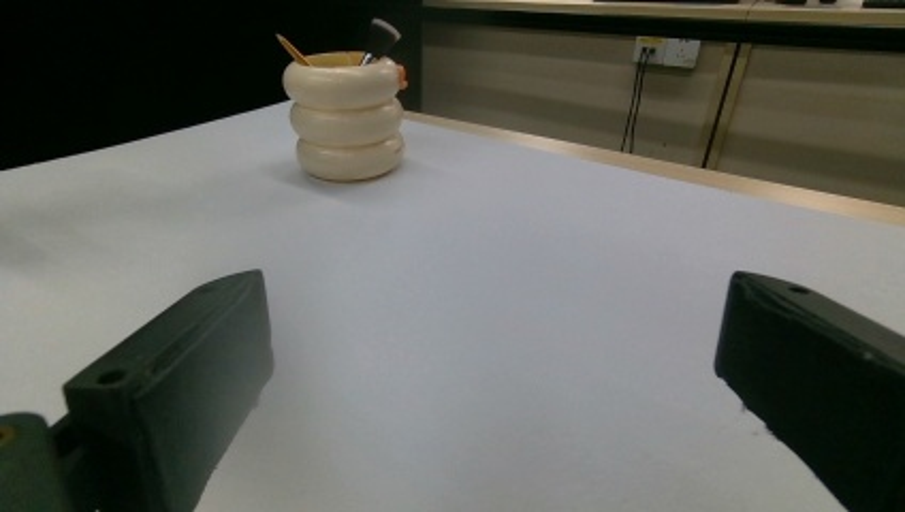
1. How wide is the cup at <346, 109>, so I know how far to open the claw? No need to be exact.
That'd be about 98 mm.
